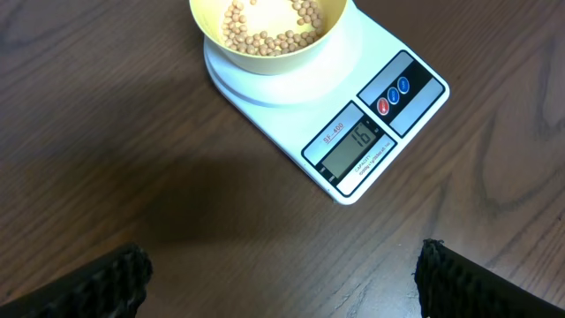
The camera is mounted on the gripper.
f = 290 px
[INFO] the scale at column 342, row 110 sideways correction: right 2.0 inches
[INFO] the bowl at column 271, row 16 separation from fingertips: 8.8 inches
[INFO] axial distance tip to the scale: 6.8 inches
